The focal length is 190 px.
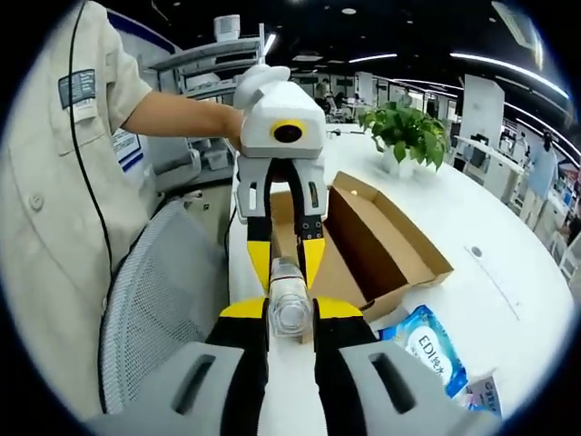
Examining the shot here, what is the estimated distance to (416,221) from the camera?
0.45 metres

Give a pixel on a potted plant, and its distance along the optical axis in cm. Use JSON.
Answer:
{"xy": [408, 136], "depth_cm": 53.6}

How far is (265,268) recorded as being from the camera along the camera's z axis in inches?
6.35

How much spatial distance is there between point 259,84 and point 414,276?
30.9 centimetres

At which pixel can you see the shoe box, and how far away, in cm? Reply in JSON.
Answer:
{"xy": [377, 241], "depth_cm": 28.5}

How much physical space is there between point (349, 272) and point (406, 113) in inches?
21.53

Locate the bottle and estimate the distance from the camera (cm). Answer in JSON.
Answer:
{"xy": [289, 304], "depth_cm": 10.6}

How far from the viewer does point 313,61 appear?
15.571 feet

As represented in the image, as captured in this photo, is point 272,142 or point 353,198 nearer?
point 272,142

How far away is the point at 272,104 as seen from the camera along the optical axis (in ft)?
0.41

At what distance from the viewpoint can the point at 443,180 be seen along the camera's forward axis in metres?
0.66

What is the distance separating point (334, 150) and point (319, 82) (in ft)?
19.41

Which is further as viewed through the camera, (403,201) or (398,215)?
(403,201)

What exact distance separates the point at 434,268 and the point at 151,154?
7.922ft

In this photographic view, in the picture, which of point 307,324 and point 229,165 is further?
point 229,165

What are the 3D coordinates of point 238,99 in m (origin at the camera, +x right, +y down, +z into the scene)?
(-0.046, -0.099, 0.139)

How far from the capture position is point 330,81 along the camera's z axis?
511.3 cm

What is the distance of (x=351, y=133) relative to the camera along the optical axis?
4.318 ft

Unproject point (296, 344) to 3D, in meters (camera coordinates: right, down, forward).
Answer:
(0.007, 0.192, 0.236)

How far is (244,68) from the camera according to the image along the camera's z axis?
113.24 inches

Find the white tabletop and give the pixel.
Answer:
(508, 282)
